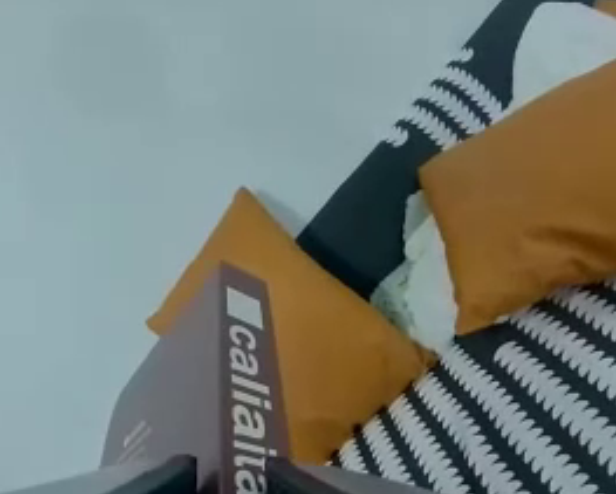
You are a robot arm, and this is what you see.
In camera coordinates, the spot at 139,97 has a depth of 72.0 centimetres.
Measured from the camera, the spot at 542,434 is 42.1 centimetres away.
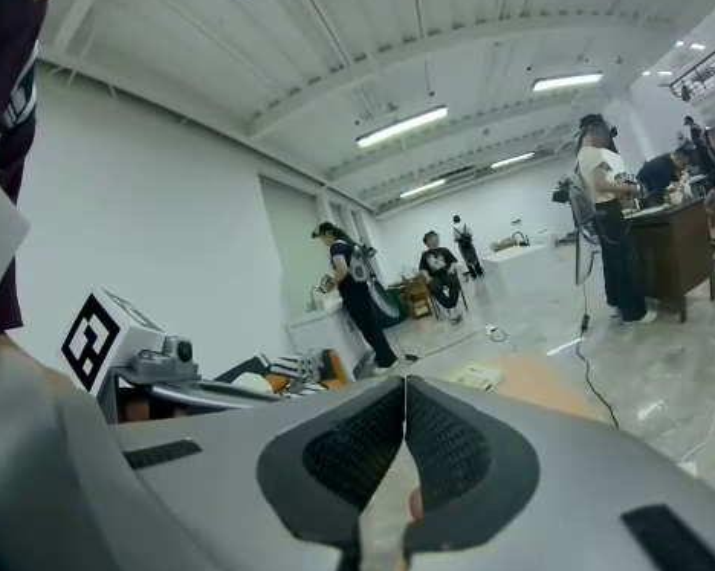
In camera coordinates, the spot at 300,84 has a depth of 181.7 centimetres.
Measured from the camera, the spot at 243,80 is 156.6 centimetres away.
